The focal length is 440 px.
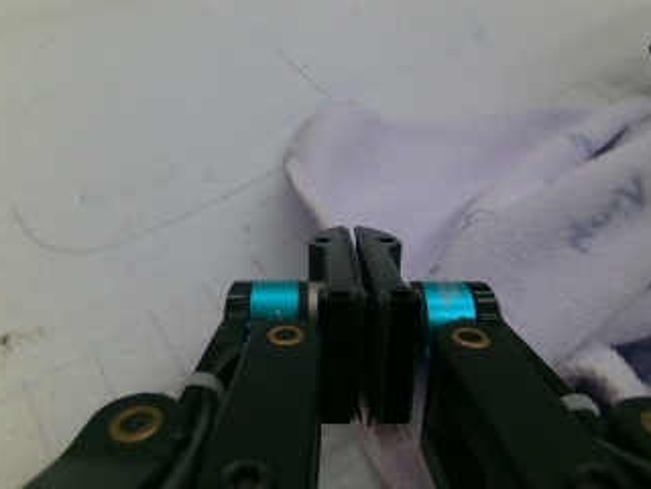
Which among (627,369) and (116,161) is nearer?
(627,369)

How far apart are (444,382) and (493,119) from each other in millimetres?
181

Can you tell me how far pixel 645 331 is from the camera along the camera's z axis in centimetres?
12.6

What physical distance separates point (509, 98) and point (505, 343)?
0.656 feet

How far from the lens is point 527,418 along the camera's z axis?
0.186 feet

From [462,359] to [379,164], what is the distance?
5.25 inches

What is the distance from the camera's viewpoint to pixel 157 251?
15.6cm

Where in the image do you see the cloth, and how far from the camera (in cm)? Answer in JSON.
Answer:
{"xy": [590, 204], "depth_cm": 12.8}

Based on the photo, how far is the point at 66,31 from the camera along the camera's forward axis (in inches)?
9.06

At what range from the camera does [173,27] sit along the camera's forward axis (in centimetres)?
24.3

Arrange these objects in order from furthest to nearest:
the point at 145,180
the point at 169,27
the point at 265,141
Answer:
the point at 169,27 > the point at 265,141 > the point at 145,180

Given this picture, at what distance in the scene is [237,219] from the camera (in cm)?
16.8

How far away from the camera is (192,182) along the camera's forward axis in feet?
0.58

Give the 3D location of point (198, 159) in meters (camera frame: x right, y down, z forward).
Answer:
(-0.054, -0.036, 0.184)

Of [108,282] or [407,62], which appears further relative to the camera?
[407,62]

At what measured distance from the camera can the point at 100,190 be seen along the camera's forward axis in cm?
16.9

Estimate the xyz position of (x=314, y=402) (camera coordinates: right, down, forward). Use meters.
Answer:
(-0.002, 0.021, 0.058)

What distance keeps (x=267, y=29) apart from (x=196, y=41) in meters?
0.04
